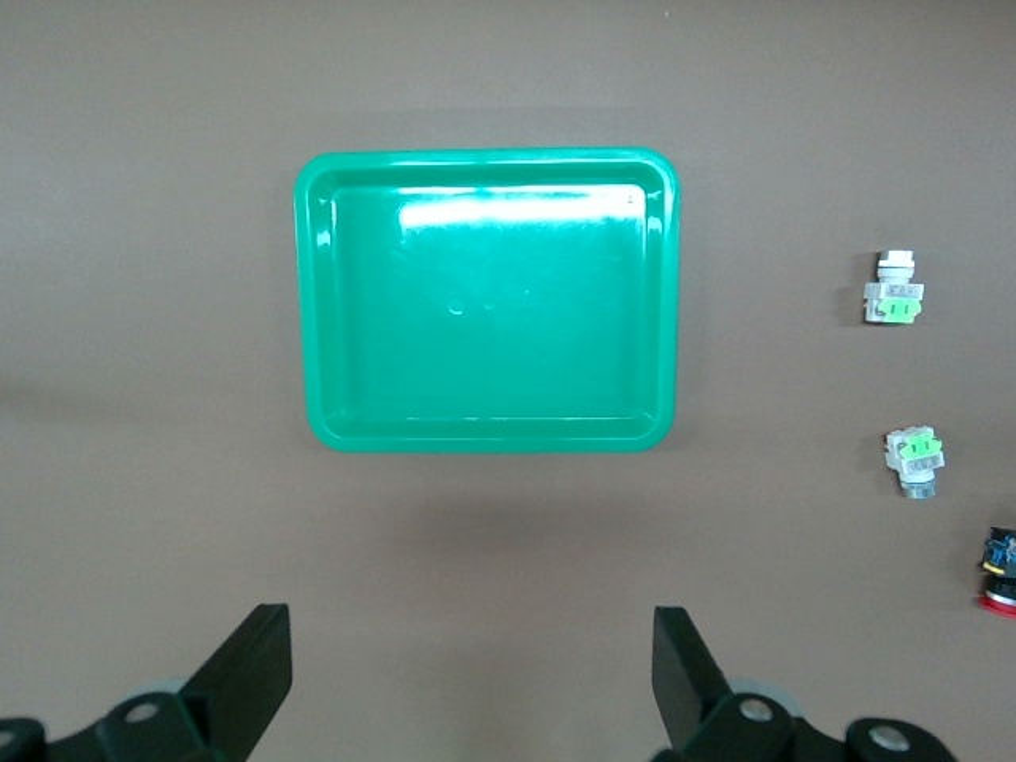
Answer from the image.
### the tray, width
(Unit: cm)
about 33.1 cm

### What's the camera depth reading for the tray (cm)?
about 56.5 cm

